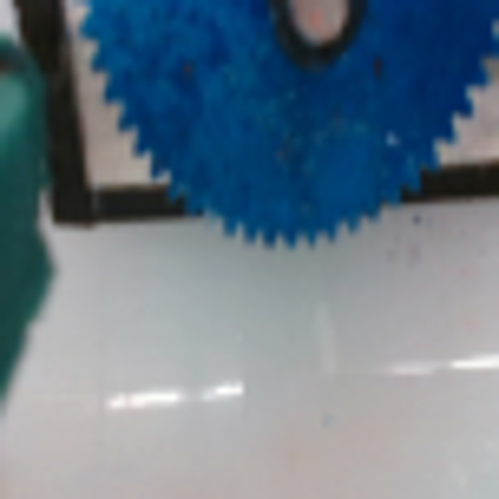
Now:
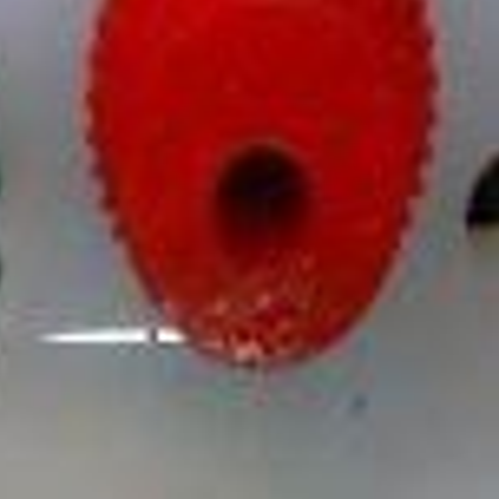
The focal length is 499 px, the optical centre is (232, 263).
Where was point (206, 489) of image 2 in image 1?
[310, 437]
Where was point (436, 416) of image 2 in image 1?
out of view
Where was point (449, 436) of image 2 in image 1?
out of view
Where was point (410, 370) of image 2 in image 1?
out of view
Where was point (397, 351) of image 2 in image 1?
out of view
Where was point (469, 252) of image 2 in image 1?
out of view
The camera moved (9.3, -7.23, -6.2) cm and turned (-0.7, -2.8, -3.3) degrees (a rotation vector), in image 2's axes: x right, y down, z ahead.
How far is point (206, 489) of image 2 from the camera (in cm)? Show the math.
In image 1: (310, 437)
Lens distortion: too large to triangulate
Depth ≈ 42.7 cm
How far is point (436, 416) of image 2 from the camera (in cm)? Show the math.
In image 1: out of view, so can't triangulate
Depth ≈ 40.4 cm
